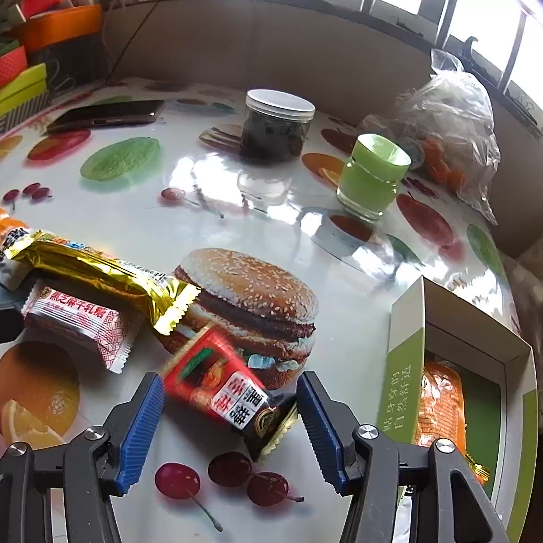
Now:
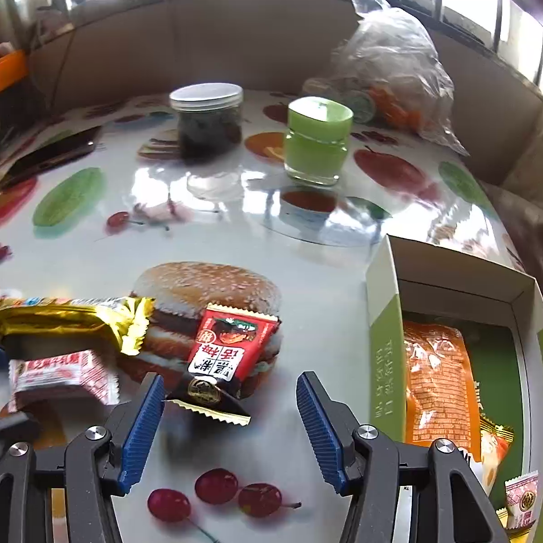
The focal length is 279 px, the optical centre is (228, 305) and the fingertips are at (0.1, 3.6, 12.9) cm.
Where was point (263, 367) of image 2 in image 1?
[293, 366]
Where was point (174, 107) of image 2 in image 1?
[249, 105]
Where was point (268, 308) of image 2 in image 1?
[306, 314]
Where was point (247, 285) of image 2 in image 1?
[290, 288]
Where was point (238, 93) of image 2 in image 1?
[311, 111]
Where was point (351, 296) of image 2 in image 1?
[375, 322]
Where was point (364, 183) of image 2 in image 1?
[401, 225]
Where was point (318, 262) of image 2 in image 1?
[350, 284]
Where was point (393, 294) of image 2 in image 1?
[419, 326]
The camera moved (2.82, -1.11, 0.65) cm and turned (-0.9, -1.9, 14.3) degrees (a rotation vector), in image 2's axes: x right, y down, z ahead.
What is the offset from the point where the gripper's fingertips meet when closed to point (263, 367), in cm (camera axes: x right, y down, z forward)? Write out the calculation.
In image 1: (293, 366)
Lens distortion: small
Without the rotation = (293, 366) rotated by (0.9, 1.9, -14.3) degrees = (315, 343)
Parallax in x = 315 - 263 = 52 px
Pixels from centre = 315 - 228 = 87 px
Depth = (focal length * move right - pixels from centre * move ahead) / parallax = (279 * 2.82 - 87 * 0.65) / 52 = (786.78 - 56.55) / 52 = 730.23 / 52 = 14.0 cm
Right of the camera = (x - centre x) * depth / focal length = (263 - 228) * 14.0 / 279 = 1.8 cm
Down from the camera = (y - centre y) * depth / focal length = (367 - 305) * 14.0 / 279 = 3.1 cm
Offset = (right, down, depth) - fingertips = (1.8, 3.1, 14.0) - (0.1, 3.6, 12.9) = (1.7, -0.5, 1.1) cm
Between the fingers? maybe
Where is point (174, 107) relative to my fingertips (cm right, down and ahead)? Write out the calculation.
In image 1: (249, 105)
Lens distortion: too large to triangulate
Depth by eye ≈ 21.0 cm
Right of the camera ≈ -5.0 cm
Down from the camera ≈ -18.6 cm
Offset = (right, down, depth) - fingertips = (-5.0, -18.6, 21.0) - (0.1, 3.6, 12.9) = (-5.1, -22.2, 8.1) cm
Between the fingers? no
